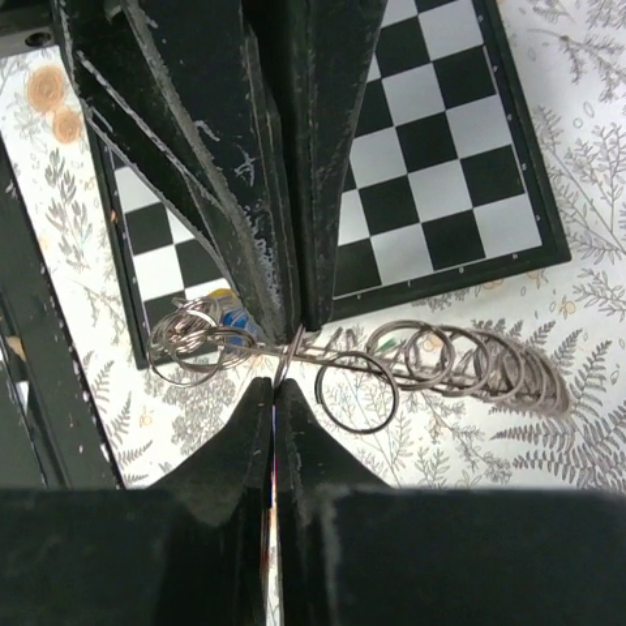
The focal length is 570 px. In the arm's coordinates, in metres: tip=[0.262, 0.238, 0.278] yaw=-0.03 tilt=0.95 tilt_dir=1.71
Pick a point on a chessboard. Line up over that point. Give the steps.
Chessboard: at (450, 221)
Where the gripper would land: (363, 363)
Gap right in the image ≈ 0.062 m
Gap up in the image ≈ 0.098 m
Image right, in the arm's axes = (cos(yaw), sin(yaw)) = (cos(-0.03), sin(-0.03)) = (1.000, -0.030)
Image up, in the arm's axes = (-sin(yaw), cos(yaw)) = (0.030, 1.000)
Move = gap right × image right + gap up × image up = 0.062 × (1.000, -0.030) + 0.098 × (0.030, 1.000) = (0.065, 0.096) m
New position = tip + move = (0.262, 0.238) + (0.065, 0.096) = (0.327, 0.334) m
Length of the move = √(0.065² + 0.096²) = 0.116 m
Already lined up (within 0.02 m)? 0.116 ≥ 0.02, so no
